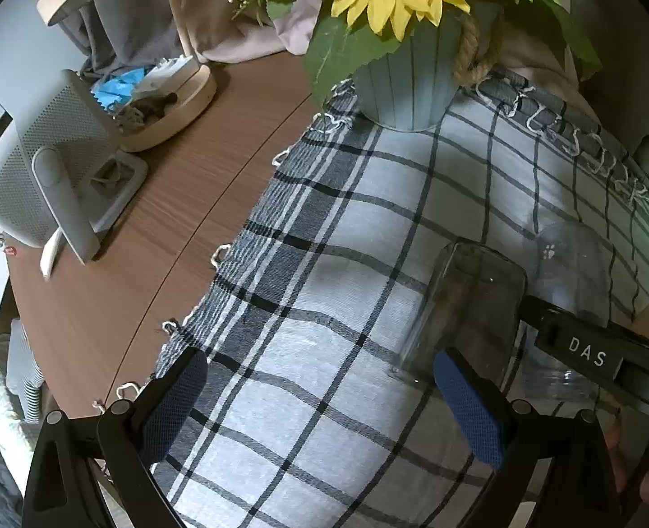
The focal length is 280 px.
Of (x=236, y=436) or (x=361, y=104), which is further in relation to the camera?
(x=361, y=104)

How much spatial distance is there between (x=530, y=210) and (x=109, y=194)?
1.539 feet

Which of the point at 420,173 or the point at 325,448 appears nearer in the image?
the point at 325,448

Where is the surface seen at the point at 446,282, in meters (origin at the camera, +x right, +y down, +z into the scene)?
(0.070, 0.010, 0.147)

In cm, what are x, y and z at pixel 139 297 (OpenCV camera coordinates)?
(-17.6, 3.1, 21.9)

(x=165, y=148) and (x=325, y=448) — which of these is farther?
(x=165, y=148)

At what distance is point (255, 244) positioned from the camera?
22.0 cm

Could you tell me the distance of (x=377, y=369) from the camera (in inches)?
6.94

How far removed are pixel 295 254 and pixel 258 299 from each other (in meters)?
0.044

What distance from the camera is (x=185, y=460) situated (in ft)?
0.521

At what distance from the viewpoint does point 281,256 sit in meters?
0.212

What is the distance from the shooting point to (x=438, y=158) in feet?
0.773

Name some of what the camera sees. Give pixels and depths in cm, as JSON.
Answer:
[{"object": "fringed plaid cloth", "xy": [324, 280], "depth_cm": 20.2}, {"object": "wooden table", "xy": [152, 216], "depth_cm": 25.2}, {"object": "pale vase", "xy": [402, 90], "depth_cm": 19.8}]

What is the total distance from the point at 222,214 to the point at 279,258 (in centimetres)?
7.7

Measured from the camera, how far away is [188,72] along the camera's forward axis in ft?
0.958

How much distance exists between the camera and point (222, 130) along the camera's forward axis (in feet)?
0.941

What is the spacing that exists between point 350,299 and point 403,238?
64 millimetres

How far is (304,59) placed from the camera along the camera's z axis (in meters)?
0.163
